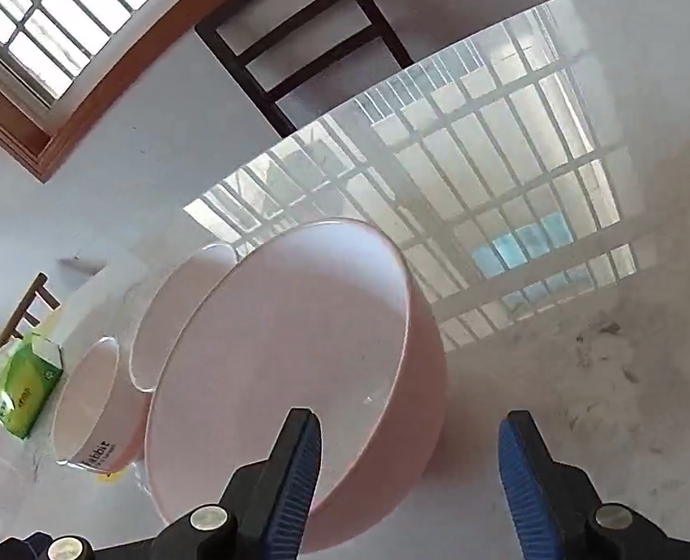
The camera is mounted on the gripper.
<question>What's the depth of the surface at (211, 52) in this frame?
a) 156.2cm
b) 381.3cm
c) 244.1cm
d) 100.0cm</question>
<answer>d) 100.0cm</answer>
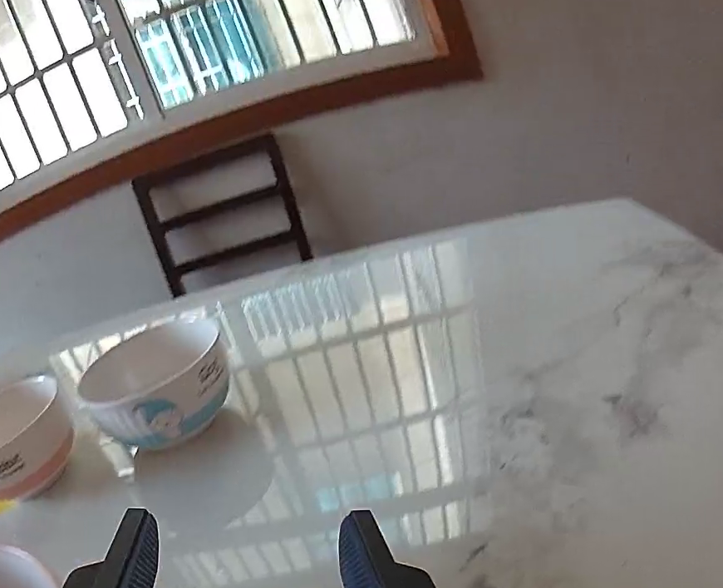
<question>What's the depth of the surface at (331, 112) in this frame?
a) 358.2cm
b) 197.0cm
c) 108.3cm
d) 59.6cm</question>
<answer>c) 108.3cm</answer>
